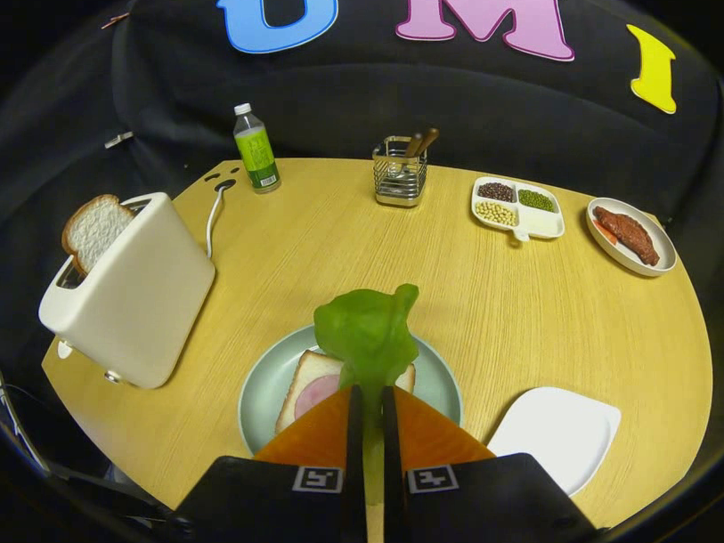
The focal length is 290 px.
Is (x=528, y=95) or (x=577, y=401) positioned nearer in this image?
(x=577, y=401)

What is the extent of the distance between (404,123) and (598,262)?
49.7 centimetres

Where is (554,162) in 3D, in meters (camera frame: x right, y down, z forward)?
(0.430, -0.288, 0.513)

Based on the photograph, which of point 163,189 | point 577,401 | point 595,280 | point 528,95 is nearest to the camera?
point 577,401

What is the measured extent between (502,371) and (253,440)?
0.823 feet

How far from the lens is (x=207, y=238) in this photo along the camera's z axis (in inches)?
17.19

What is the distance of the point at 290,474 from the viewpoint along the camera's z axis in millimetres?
62

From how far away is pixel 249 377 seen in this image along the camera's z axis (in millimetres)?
242

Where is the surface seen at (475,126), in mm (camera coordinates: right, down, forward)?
(237, -355, 516)

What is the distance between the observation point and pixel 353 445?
0.087m

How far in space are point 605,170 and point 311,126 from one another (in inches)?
28.38

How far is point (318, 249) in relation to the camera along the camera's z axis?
0.419 m

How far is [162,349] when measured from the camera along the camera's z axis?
0.844 ft

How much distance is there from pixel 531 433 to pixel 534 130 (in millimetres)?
625

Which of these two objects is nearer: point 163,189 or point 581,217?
point 581,217

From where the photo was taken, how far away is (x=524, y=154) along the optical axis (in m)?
0.527

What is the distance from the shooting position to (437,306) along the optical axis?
33.2cm

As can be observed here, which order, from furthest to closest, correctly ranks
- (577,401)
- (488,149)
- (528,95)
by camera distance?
(488,149)
(528,95)
(577,401)

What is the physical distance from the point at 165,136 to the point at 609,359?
1.191 metres

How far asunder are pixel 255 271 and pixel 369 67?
1.697 feet

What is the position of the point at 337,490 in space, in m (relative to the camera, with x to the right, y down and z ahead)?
(-0.008, 0.067, 0.056)

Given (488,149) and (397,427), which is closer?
(397,427)

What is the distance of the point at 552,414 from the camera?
0.207m
